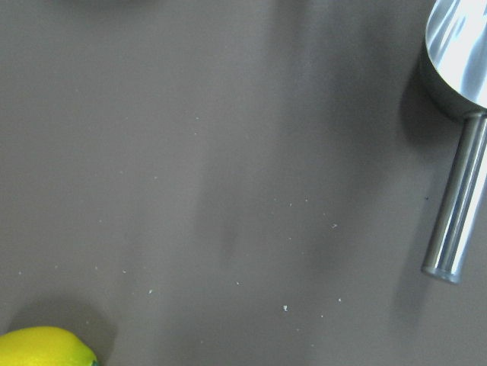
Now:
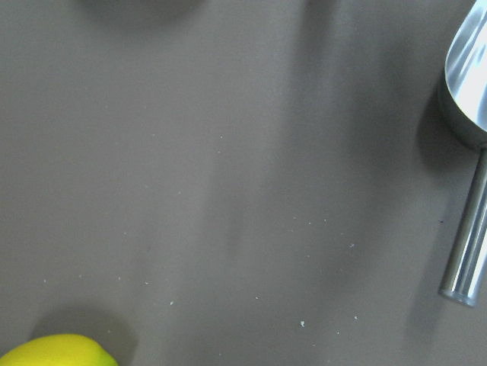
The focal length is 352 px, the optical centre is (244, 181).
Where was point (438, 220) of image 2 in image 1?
[423, 197]
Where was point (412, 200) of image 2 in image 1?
[395, 177]
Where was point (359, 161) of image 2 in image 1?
[340, 138]
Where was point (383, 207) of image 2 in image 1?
[366, 185]
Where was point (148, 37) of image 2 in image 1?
[118, 15]
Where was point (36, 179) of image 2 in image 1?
[7, 168]
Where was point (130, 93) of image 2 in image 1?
[101, 75]
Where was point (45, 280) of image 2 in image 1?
[20, 273]
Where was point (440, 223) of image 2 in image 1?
[425, 199]
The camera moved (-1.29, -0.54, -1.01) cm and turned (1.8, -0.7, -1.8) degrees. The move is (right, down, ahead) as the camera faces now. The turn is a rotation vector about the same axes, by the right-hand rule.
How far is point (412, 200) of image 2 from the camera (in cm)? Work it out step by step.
In image 1: (395, 177)
Lens distortion: small
Without the rotation = (395, 177) rotated by (-1.8, 0.7, 1.8) degrees = (400, 193)
Parallax in x = 400 - 412 = -12 px
Pixels from centre = 400 - 244 = 156 px
Depth = (focal length * move right - pixels from centre * move ahead) / parallax = (352 * (-1.29) - 156 * (-1.01)) / (-12) = (-454.08 - (-157.56)) / (-12) = -296.52 / (-12) = 24.7 cm
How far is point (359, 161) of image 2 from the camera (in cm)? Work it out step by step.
In image 1: (340, 138)
Lens distortion: small
Without the rotation = (340, 138) rotated by (-1.8, 0.7, 1.8) degrees = (345, 152)
Parallax in x = 345 - 359 = -14 px
Pixels from centre = 345 - 244 = 101 px
Depth = (focal length * move right - pixels from centre * move ahead) / parallax = (352 * (-1.29) - 101 * (-1.01)) / (-14) = (-454.08 - (-102.01)) / (-14) = -352.07 / (-14) = 25.1 cm
